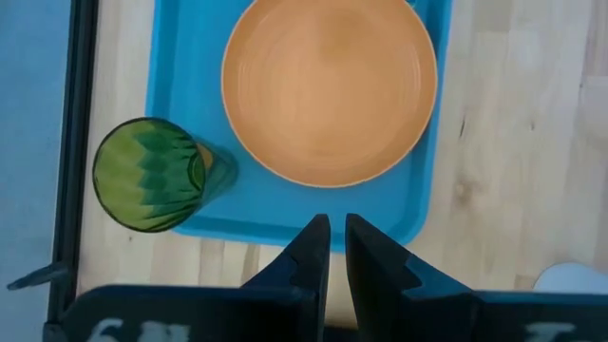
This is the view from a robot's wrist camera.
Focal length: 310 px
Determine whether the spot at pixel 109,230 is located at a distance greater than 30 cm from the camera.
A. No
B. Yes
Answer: B
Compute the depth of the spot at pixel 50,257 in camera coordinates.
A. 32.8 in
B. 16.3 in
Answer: B
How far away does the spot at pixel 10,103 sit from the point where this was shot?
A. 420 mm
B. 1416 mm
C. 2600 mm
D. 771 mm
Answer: A
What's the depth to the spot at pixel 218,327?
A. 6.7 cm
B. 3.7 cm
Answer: B
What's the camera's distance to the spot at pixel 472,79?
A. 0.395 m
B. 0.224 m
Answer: A
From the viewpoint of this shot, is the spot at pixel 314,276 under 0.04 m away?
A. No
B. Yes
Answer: A
